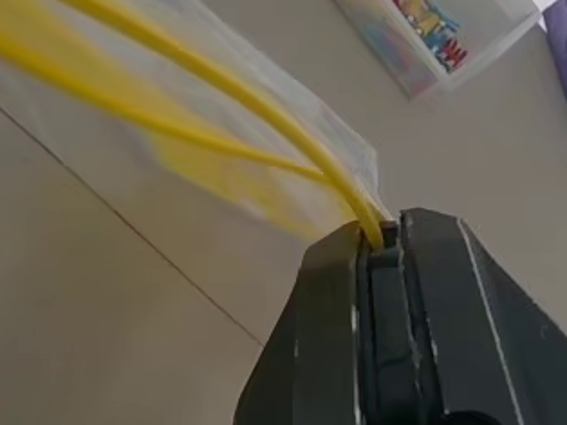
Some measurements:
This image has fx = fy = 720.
Prompt: Find the real distance, not the image one, between the spot at pixel column 562, row 78 and the spot at pixel column 448, row 138. Use cm. Round it.
Response: 19

Prompt: How far away from the viewer does the spot at pixel column 517, row 292 sit (cm)? Round it.
Response: 7

Prompt: I'm trying to figure out if the spot at pixel column 448, row 138 or the spot at pixel column 111, row 368 is closer to the camera. Which?
Response: spot at pixel column 111, row 368

Prompt: Which is further off, the spot at pixel column 78, row 362 or the spot at pixel column 562, row 78?
Response: spot at pixel column 562, row 78

Prompt: camera to the spot at pixel column 342, row 4 distance pls
Use cm. Round it.
Response: 36

Prompt: Estimate the distance between the camera and the spot at pixel column 2, row 230. Use cm. Round it.
Response: 18

